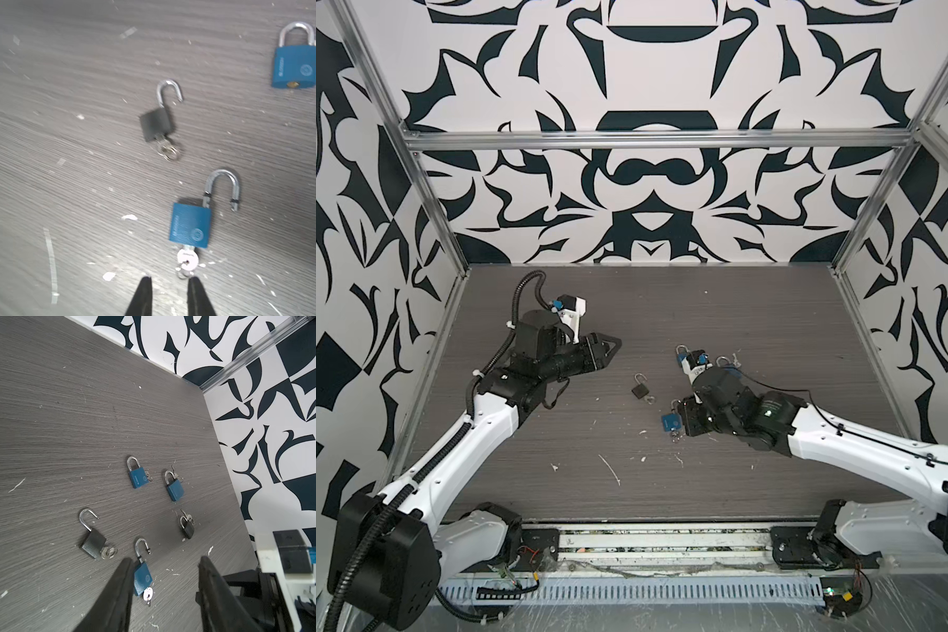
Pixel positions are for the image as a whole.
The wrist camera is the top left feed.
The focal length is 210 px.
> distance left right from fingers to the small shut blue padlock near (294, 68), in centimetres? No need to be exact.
12 centimetres to the right.
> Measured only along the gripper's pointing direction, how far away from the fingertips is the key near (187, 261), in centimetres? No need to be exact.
8 centimetres.
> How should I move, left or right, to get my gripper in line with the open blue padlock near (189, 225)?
Right.
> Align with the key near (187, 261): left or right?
Right.
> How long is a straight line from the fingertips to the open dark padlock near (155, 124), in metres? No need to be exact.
0.16 metres.
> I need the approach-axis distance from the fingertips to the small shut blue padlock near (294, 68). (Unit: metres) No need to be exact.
0.15 metres.
